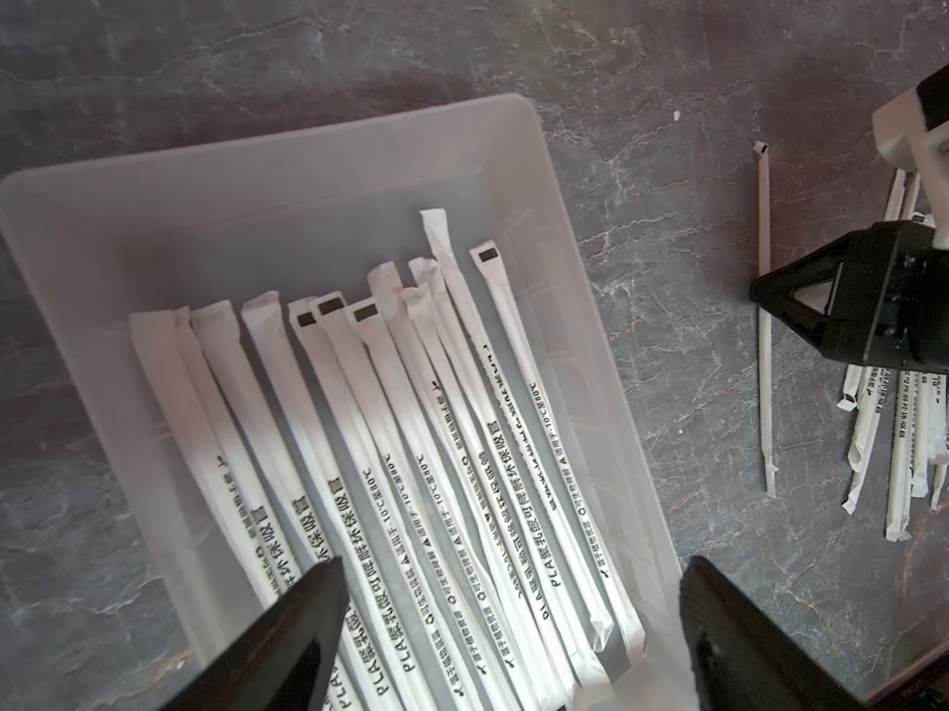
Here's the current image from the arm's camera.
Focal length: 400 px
### I need to point straight at the translucent storage box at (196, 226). How much left/right, how much up/down?
0.133m left, 0.057m up

### how far forward along the tool axis is the translucent storage box relative to the finger tips
0.112m

